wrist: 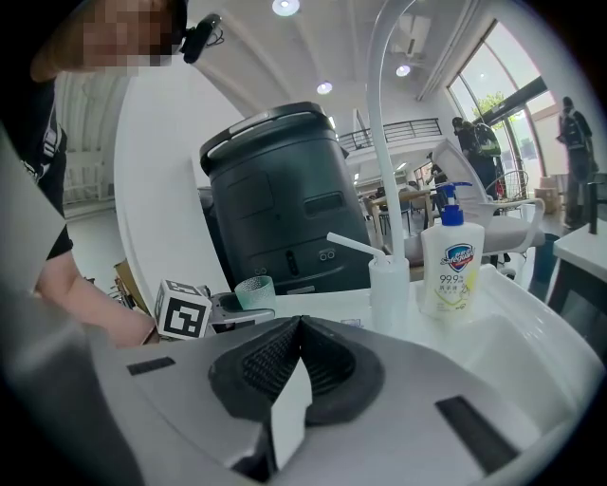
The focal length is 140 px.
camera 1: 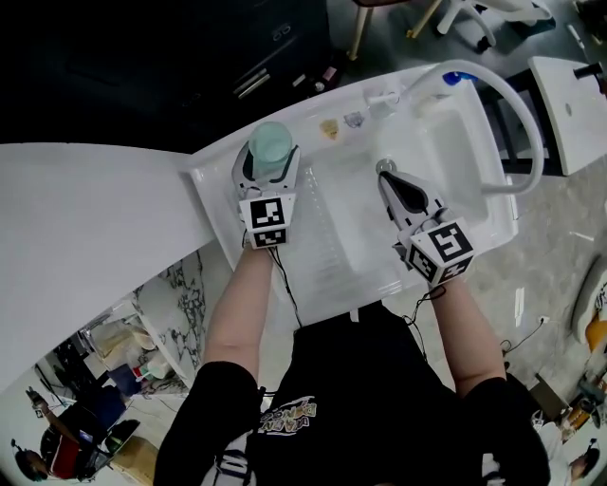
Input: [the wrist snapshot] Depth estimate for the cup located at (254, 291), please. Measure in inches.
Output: 9.7 inches
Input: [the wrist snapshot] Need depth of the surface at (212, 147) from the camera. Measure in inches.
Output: 14.2 inches
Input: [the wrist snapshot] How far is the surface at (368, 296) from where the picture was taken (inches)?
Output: 10.3 inches
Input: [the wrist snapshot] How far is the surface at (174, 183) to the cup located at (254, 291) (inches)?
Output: 16.3 inches
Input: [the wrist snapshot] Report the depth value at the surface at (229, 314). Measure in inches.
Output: 8.3 inches
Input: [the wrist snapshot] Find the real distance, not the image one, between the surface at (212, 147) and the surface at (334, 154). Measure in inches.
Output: 15.7 inches
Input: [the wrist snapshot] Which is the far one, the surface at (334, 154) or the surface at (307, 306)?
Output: The surface at (334, 154)
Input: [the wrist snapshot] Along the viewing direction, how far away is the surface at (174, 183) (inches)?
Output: 12.9 inches
